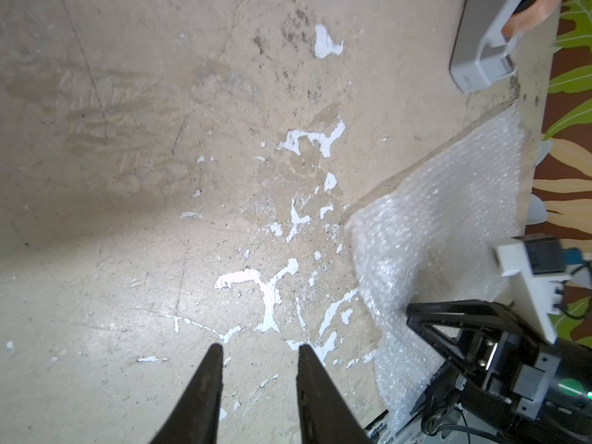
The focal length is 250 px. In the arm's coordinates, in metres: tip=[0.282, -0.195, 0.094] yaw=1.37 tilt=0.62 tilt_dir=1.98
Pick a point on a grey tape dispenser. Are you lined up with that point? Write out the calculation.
Grey tape dispenser: at (483, 58)
Where the gripper would land if lowered straight down: (199, 287)
Offset right in the image ~ 0.294 m
Offset up in the image ~ 0.182 m
Image right, in the arm's axes = (cos(yaw), sin(yaw)) = (cos(1.37), sin(1.37)) = (0.199, 0.980)
Image up, in the arm's axes = (-sin(yaw), cos(yaw)) = (-0.980, 0.199)
Move = offset right * image right + offset up * image up = 0.294 * (0.199, 0.980) + 0.182 * (-0.980, 0.199) = (-0.120, 0.324) m
Goal = tip + move = (0.282, -0.195) + (-0.120, 0.324) = (0.162, 0.129) m
Length of the move = sqrt((-0.120)**2 + 0.324**2) = 0.346 m
Lined up (within 0.02 m)? 0.346 >= 0.02, so no
